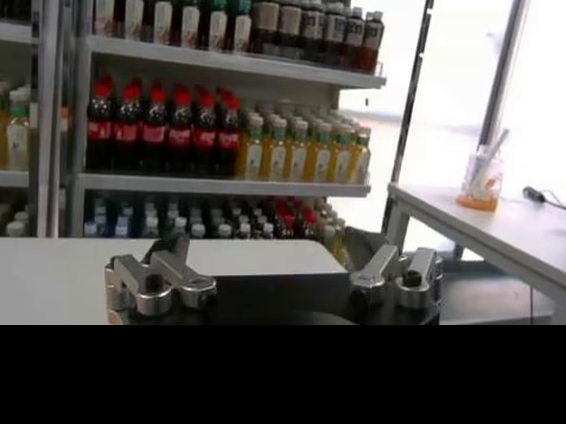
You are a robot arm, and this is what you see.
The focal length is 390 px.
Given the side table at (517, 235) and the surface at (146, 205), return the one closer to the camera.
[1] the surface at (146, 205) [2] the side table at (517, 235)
[2] the side table at (517, 235)
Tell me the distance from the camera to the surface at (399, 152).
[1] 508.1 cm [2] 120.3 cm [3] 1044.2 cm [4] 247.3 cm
[2] 120.3 cm
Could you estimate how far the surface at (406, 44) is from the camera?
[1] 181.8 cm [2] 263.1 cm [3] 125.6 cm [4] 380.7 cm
[1] 181.8 cm
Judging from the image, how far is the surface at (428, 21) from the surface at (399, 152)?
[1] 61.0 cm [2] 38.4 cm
[2] 38.4 cm
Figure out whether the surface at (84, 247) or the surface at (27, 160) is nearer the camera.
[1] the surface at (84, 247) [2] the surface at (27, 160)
[1] the surface at (84, 247)
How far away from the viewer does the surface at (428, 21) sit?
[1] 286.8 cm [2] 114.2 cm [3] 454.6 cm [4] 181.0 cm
[2] 114.2 cm
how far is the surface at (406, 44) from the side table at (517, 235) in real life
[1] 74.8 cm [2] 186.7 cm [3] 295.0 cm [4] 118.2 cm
[4] 118.2 cm
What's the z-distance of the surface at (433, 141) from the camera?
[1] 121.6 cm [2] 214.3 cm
[2] 214.3 cm
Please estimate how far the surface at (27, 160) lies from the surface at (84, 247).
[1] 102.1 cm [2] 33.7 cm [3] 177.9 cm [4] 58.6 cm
[4] 58.6 cm
